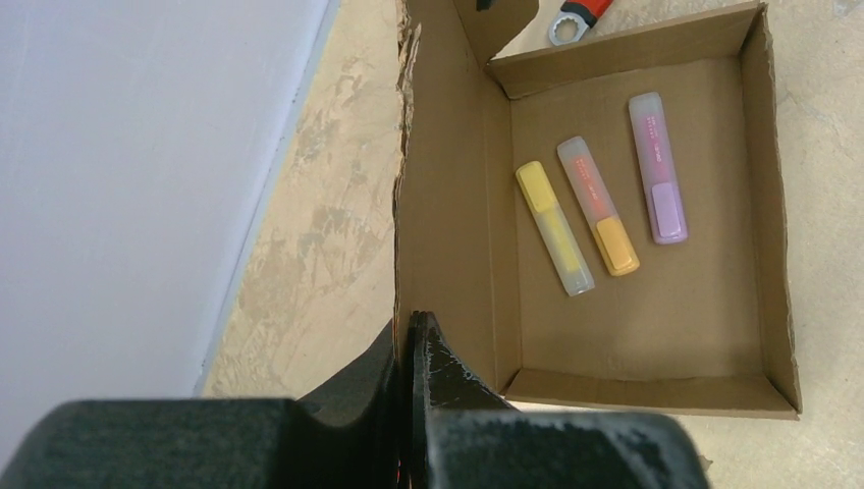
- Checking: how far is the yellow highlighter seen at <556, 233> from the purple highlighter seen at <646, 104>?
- 12.0 centimeters
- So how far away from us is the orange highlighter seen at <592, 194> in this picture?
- 34.8 centimeters
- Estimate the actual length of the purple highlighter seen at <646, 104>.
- 11.6 centimeters
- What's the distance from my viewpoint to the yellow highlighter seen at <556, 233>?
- 36.0 centimeters
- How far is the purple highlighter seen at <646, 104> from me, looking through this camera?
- 33.5 centimeters
